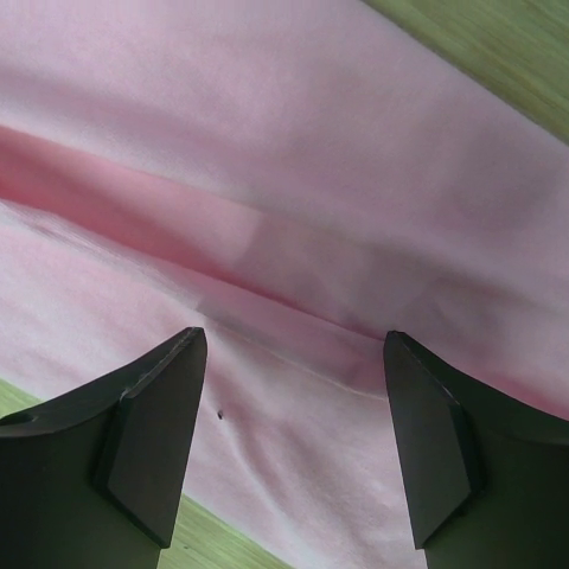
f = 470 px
**Question:** Please report the distance between the lens and the pink fabric at (x=270, y=174). Answer in centimetres. No need to be exact.
**Answer:** 15 centimetres.

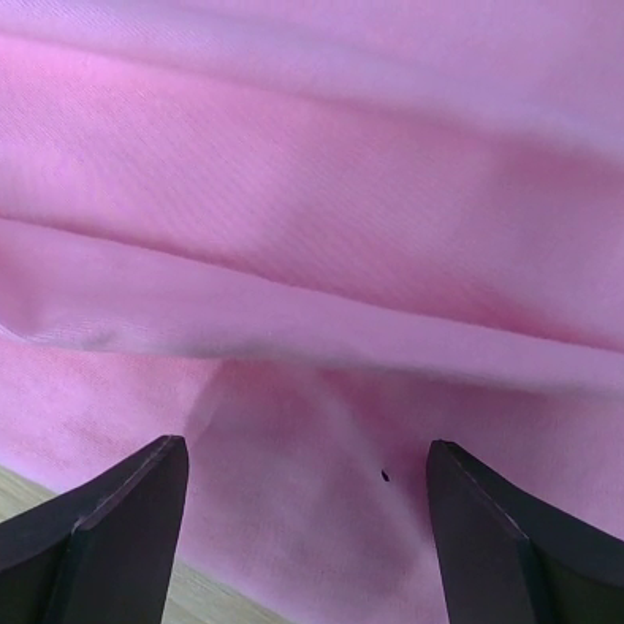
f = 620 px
**Question:** Please report the distance between the lens and the pink fabric at (x=317, y=238). Answer in centimetres. No need to be exact.
**Answer:** 15 centimetres.

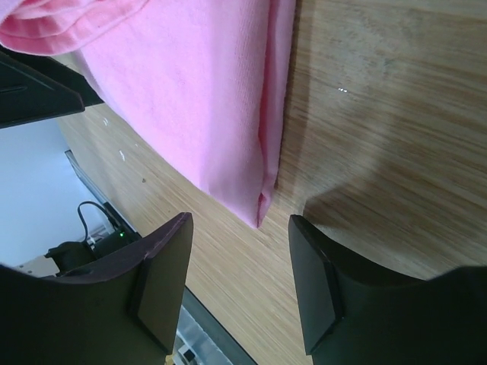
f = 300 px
**Question:** Please report the distance between the lens and the pink fabric at (x=36, y=26). Answer in centimetres. No need to be exact.
**Answer:** 15 centimetres.

